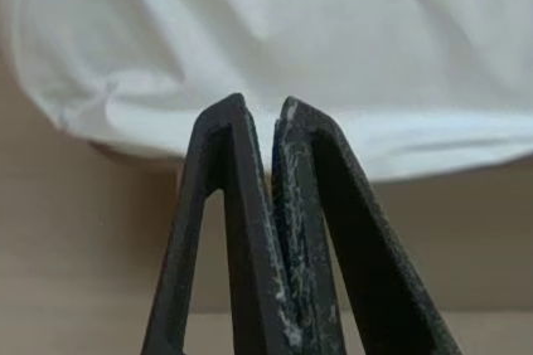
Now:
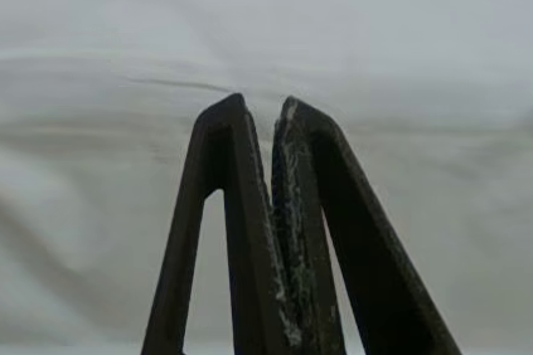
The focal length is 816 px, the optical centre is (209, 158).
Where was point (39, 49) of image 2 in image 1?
out of view
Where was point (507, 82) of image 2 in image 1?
out of view
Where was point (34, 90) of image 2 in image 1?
out of view
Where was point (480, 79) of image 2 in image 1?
out of view
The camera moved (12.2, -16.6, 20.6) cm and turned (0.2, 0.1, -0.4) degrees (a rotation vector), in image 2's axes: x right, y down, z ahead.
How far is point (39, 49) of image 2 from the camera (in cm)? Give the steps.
In image 1: out of view, so can't triangulate
Depth by eye ≈ 44.0 cm
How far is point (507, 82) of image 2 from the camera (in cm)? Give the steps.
In image 1: out of view, so can't triangulate
Depth by eye ≈ 42.7 cm
